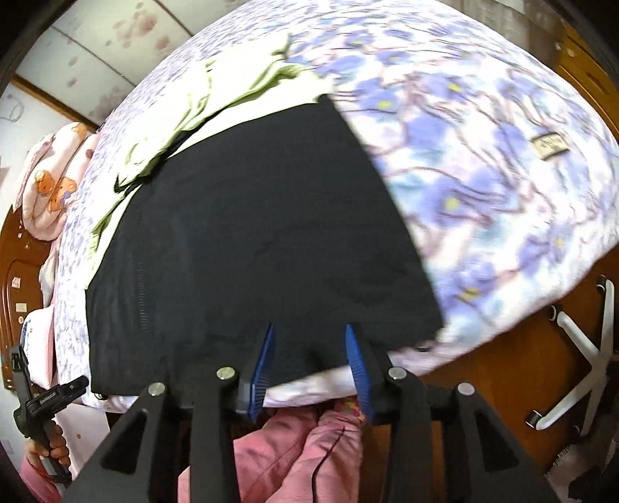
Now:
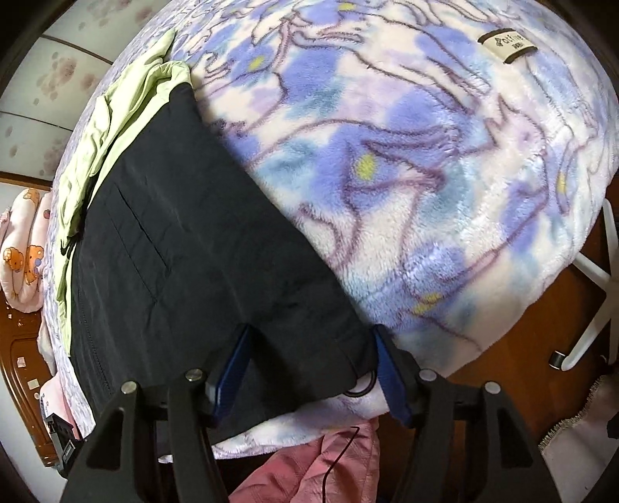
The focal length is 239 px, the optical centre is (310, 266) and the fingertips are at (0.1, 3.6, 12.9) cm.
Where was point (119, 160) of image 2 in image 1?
[237, 126]
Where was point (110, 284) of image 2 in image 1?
[208, 226]
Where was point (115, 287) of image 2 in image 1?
[215, 229]
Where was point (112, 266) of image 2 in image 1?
[218, 209]
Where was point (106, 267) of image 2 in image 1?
[210, 209]
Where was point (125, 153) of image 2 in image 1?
[251, 124]
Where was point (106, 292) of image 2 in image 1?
[197, 233]
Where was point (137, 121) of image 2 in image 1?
[257, 101]
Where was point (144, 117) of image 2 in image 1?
[271, 101]
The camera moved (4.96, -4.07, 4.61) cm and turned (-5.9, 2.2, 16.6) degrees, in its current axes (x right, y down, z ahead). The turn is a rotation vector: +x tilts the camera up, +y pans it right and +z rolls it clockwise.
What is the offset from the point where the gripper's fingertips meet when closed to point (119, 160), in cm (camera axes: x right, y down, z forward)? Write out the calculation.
In image 1: (237, 126)
Lens distortion: too large to triangulate
Depth ≈ 14.6 cm
Right of the camera ≈ -17.3 cm
Down from the camera ≈ -9.6 cm
From the fingertips = (right, down, depth) − fingertips = (-17.3, -9.6, 14.6) − (0.1, 3.6, 12.9) = (-17.4, -13.2, 1.7) cm
Is that point where the fingertips would close? no
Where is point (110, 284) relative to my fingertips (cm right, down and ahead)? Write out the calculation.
In image 1: (208, 226)
Lens distortion: too large to triangulate
Depth ≈ 13.7 cm
Right of the camera ≈ -15.7 cm
Down from the camera ≈ 1.5 cm
From the fingertips = (right, down, depth) − fingertips = (-15.7, 1.5, 13.7) − (0.1, 3.6, 12.9) = (-15.8, -2.1, 0.8) cm
Is that point where the fingertips would close? no
